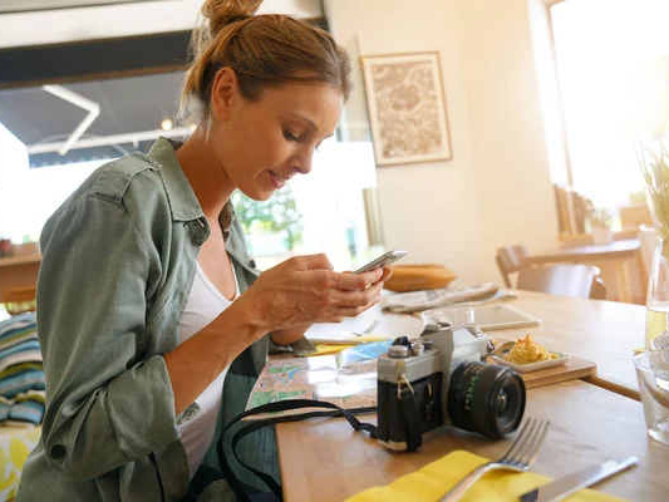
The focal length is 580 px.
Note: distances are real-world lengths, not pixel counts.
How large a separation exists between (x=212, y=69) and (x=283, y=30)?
17cm

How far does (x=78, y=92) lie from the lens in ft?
15.7

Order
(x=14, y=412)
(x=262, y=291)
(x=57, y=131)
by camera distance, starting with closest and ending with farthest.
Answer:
(x=262, y=291)
(x=14, y=412)
(x=57, y=131)

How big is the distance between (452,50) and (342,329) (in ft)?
10.4

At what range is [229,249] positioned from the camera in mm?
1325

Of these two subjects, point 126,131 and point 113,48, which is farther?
point 126,131

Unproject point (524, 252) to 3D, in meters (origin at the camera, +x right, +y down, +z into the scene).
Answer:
(1.10, 0.01, 3.37)

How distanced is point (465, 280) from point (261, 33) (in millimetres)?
3297

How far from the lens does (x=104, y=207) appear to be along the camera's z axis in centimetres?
81

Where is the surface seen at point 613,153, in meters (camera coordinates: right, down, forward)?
(1.95, -0.68, 4.08)

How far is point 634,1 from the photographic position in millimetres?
3876

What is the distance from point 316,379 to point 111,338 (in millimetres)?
369

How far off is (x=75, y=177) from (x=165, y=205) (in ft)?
14.7

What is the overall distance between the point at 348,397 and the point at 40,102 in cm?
481

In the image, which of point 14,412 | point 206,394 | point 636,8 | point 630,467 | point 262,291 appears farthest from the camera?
point 636,8

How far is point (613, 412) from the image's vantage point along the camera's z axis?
70 centimetres

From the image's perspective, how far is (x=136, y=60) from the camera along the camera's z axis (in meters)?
4.17

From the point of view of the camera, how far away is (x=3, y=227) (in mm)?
4454

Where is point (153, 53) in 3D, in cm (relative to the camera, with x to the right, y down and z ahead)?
(-132, -145, 418)

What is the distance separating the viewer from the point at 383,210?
4.04 meters

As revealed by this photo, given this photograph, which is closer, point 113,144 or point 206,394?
point 206,394

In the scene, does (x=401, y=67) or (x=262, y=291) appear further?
(x=401, y=67)

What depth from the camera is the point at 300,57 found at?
1.03 m
